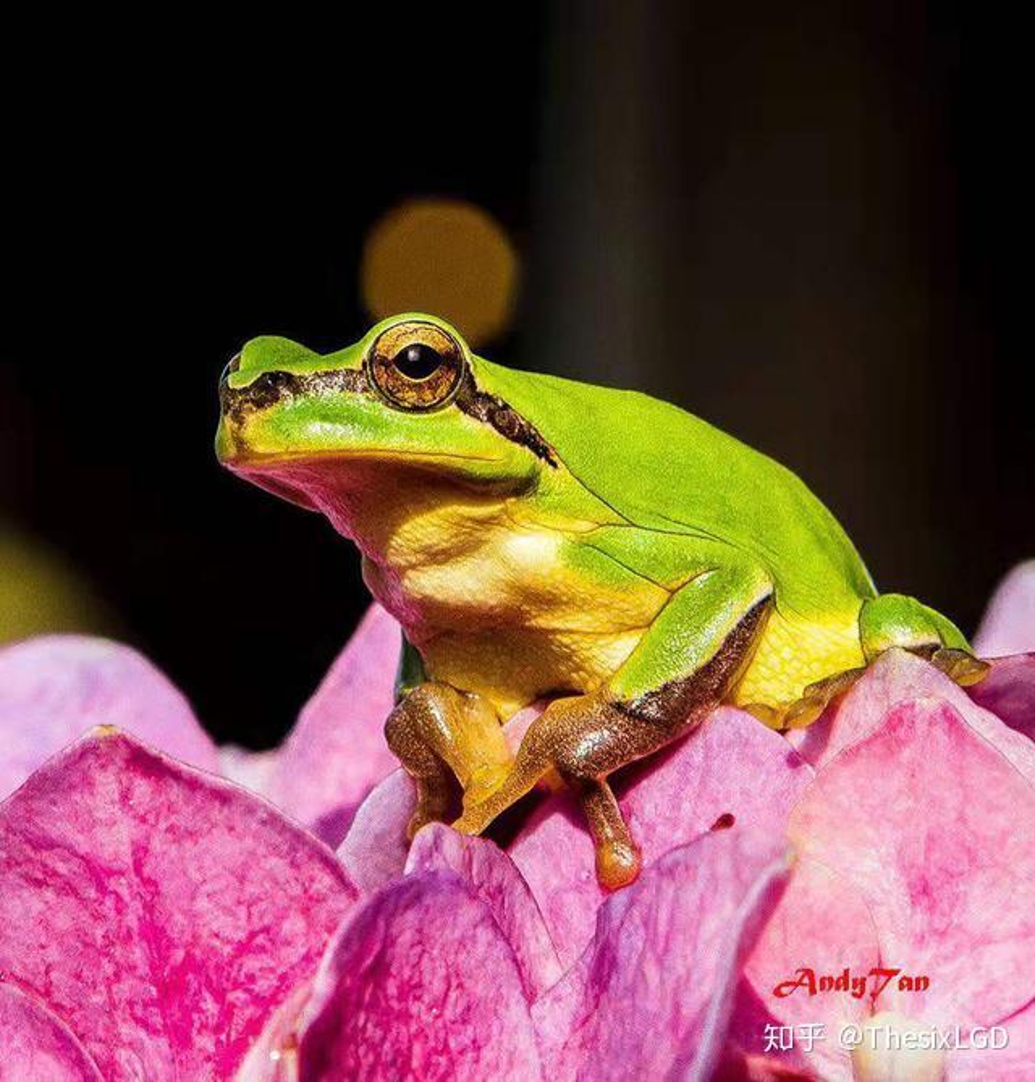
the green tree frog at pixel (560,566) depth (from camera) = 10.7 centimeters.
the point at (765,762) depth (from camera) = 9.6 centimeters.
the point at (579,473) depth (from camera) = 10.9 centimeters.
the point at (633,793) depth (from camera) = 10.1 centimeters.
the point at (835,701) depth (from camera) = 10.2 centimeters.
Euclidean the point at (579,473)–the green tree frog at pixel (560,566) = 0.5 centimeters.
